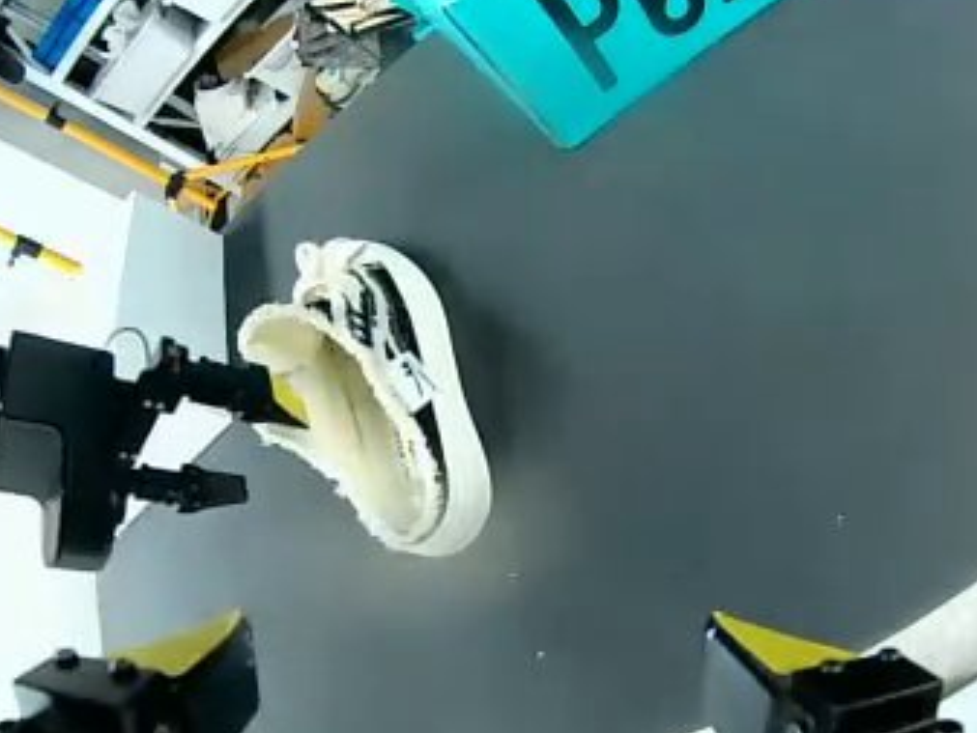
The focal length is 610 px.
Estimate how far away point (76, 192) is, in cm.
183.9
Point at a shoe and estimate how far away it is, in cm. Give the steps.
Location: (375, 407)
Endpoints: (258, 433), (459, 376)
Apparent span = √((459 − 258)² + (433 − 376)²) = 209 px
True span ≈ 13.2 cm
Depth = focal length × true span / apparent span = 610 × 13.2 / 209 = 38.5 cm
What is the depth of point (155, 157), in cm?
216.9
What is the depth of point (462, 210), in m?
0.464
